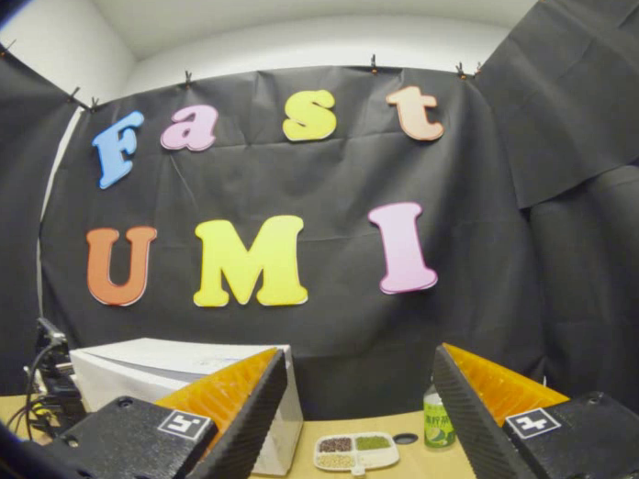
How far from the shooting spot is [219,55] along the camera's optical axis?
5.329 ft

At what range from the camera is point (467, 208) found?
842 millimetres

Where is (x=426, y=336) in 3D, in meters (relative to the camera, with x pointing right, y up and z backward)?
(0.299, -0.316, -0.760)

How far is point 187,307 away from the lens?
33.06 inches

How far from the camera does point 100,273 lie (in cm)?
79.5

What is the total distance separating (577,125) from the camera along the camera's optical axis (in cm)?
49.3

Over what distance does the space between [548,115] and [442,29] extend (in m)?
1.689

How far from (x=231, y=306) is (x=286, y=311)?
0.560 ft

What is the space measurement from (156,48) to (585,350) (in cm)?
329.4

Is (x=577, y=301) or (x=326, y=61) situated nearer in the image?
(x=577, y=301)

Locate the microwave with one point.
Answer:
(163,367)

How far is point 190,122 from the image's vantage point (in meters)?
0.991

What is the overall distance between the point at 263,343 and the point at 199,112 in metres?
0.981

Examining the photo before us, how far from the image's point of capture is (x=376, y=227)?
86.6cm

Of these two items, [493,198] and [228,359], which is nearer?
[228,359]

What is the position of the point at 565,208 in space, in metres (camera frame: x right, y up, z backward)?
(0.661, 0.094, -0.591)

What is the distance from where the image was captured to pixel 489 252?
30.72 inches
